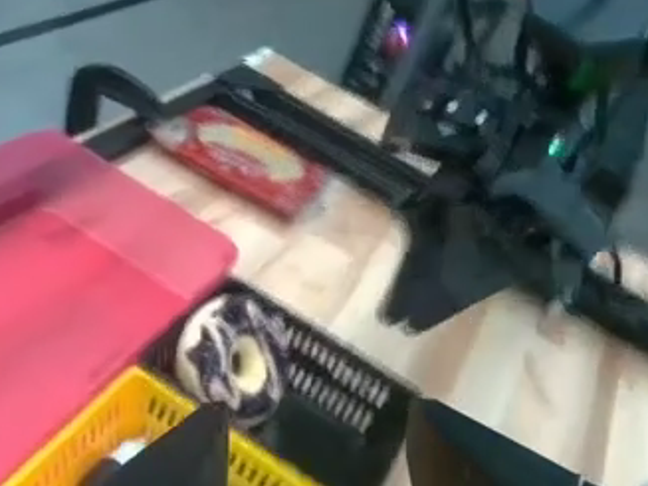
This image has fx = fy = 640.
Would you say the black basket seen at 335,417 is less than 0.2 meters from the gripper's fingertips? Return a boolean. false
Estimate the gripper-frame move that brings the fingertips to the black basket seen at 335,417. 0.036 meters to the right / 0.168 meters down / 0.306 meters forward
